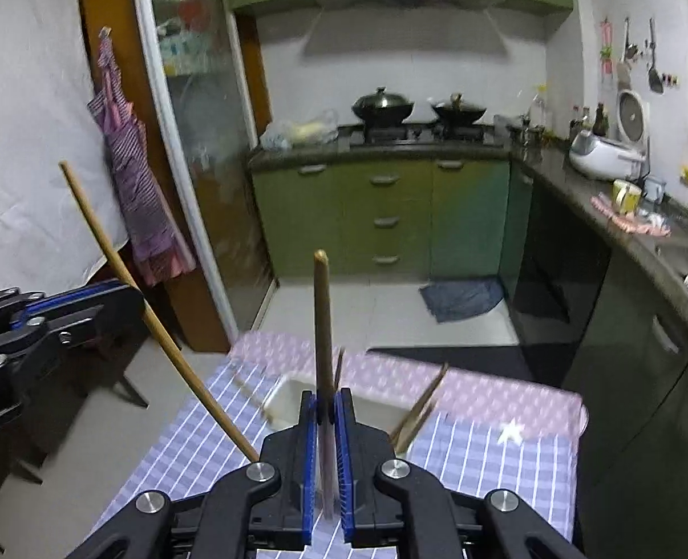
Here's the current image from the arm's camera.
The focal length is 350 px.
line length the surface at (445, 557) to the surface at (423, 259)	188.5 cm
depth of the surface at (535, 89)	172.1 cm
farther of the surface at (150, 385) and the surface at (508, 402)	The surface at (150, 385)
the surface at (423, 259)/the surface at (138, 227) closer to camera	The surface at (138, 227)
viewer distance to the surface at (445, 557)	5.2 cm
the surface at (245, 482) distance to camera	7.1 cm
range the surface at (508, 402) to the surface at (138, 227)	130.0 cm
